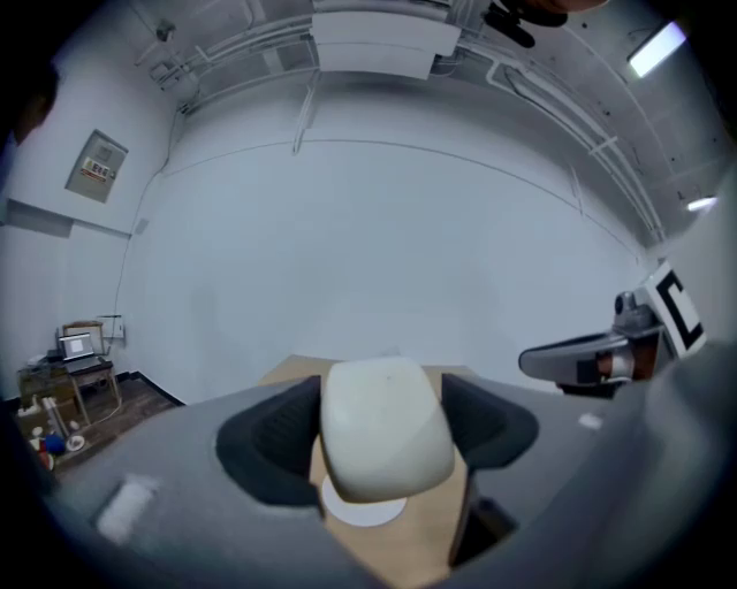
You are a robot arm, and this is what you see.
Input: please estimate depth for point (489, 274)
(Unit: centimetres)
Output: about 88.1 cm
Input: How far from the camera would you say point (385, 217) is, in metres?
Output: about 0.861 m
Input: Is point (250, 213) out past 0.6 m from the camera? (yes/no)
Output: yes
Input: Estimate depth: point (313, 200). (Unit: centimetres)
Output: about 84.7 cm
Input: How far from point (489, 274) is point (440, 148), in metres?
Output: about 0.857 m
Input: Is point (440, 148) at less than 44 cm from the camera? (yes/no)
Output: no
